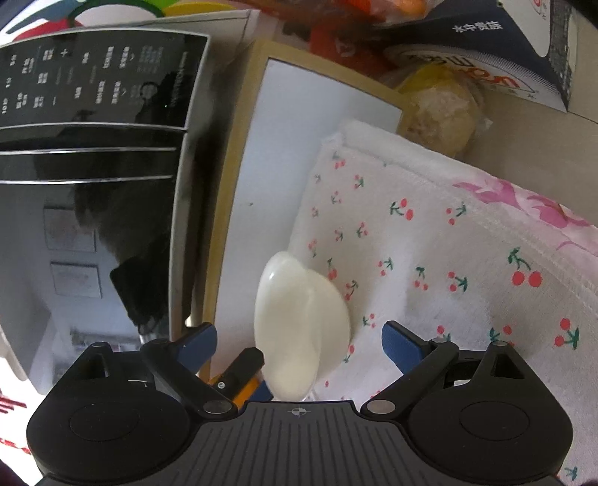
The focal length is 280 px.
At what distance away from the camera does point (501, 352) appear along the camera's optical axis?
7.3 centimetres

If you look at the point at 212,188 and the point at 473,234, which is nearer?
the point at 473,234

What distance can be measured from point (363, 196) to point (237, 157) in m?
0.132

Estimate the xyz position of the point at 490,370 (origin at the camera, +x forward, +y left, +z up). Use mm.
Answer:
(64, -57, -33)

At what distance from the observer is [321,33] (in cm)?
39.1

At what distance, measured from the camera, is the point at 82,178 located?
0.166 meters

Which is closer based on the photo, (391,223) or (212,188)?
(391,223)

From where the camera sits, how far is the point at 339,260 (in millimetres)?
216

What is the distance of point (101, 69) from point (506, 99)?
535mm

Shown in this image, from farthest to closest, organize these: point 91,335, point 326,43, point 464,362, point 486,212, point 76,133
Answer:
point 326,43 > point 91,335 > point 76,133 > point 486,212 > point 464,362

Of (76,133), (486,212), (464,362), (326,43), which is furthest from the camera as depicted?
(326,43)

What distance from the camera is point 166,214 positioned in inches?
8.28

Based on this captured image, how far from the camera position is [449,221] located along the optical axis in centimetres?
12.1

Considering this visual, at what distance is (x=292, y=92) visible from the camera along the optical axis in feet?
0.756

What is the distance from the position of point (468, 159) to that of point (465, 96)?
0.114m

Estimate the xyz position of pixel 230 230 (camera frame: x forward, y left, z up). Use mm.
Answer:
(285, 73, 30)

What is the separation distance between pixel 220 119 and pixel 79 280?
214mm

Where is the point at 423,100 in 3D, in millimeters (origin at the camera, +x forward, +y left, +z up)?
(345, -187, 241)

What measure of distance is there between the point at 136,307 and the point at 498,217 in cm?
29.8

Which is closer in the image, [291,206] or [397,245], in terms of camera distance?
[397,245]

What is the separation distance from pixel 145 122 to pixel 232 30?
120mm

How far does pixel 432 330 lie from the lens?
0.430 feet

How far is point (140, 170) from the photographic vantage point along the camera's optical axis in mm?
182
